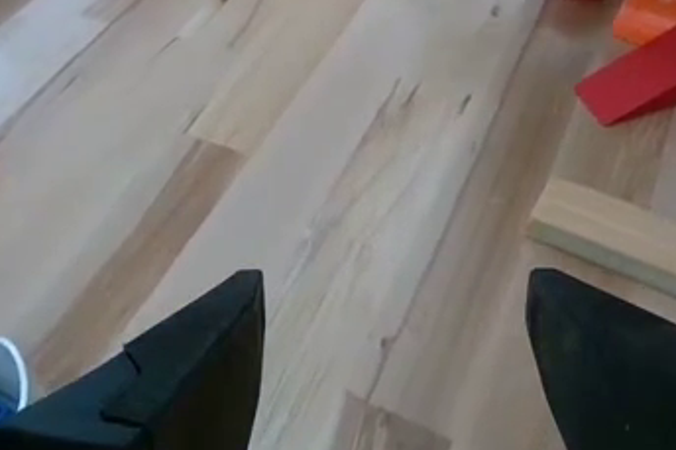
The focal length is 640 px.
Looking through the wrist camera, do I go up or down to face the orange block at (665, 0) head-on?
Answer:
up
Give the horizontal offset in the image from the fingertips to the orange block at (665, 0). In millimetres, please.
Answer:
right: 158 mm
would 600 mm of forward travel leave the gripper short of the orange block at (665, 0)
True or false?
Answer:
false
